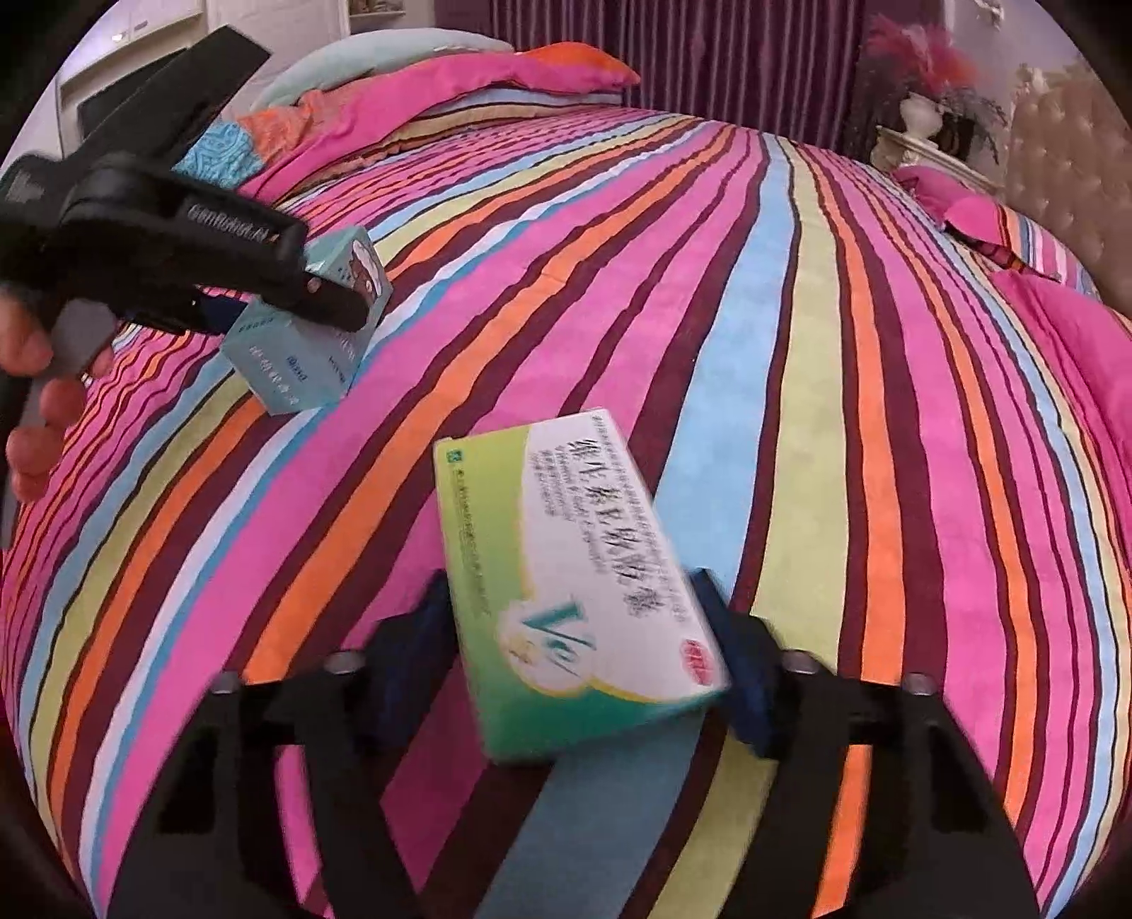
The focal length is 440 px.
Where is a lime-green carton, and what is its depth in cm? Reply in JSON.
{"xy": [584, 630], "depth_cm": 8.6}
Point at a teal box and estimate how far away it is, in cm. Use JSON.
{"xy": [301, 365], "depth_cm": 14.6}
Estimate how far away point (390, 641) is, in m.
0.08
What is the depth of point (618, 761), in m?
0.09
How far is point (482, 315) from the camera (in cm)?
19.9
